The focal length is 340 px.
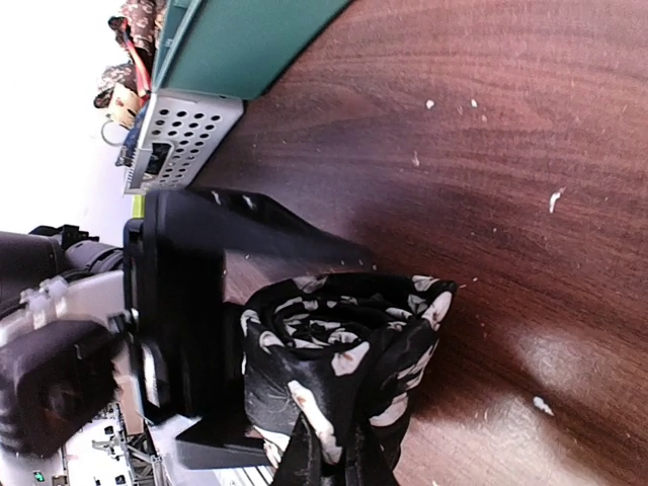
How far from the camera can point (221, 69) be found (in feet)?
0.668

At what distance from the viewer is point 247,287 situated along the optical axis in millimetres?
262

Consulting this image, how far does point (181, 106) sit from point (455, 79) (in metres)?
0.211

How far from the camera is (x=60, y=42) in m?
0.471

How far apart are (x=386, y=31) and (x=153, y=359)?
0.640 feet

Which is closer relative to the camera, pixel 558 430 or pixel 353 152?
pixel 558 430

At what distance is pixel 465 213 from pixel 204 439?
0.147 m

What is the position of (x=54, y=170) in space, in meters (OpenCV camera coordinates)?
(-0.581, -0.149, 0.554)

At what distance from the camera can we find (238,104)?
0.271m

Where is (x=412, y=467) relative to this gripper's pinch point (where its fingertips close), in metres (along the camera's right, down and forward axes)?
(0.037, 0.050, 0.039)

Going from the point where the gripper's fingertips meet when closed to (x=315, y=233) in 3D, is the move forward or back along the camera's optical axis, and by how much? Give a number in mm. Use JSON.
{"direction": "forward", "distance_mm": 32}

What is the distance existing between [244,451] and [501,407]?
0.344 ft

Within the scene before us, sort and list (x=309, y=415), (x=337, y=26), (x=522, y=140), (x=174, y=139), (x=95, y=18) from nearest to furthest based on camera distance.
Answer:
(x=309, y=415) < (x=522, y=140) < (x=337, y=26) < (x=174, y=139) < (x=95, y=18)

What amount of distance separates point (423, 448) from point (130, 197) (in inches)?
29.96

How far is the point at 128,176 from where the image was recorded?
0.310 meters

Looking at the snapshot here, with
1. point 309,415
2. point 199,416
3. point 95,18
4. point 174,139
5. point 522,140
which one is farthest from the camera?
point 95,18

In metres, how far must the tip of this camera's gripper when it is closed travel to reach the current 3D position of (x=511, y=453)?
0.070

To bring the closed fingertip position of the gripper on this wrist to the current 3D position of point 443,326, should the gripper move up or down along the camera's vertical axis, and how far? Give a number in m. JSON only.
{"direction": "up", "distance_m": 0.021}

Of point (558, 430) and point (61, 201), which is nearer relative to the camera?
point (558, 430)

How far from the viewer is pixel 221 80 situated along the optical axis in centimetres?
21.7

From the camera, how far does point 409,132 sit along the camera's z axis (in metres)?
0.143

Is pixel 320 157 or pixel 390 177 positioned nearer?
pixel 390 177

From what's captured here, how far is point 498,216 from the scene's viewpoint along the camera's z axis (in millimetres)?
111

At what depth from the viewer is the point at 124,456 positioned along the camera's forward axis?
2715 mm

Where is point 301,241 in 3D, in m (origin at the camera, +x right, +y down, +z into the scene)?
(-0.010, 0.000, 0.119)

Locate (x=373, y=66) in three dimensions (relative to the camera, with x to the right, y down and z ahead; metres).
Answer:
(0.023, -0.090, 0.160)

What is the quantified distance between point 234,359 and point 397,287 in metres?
0.106
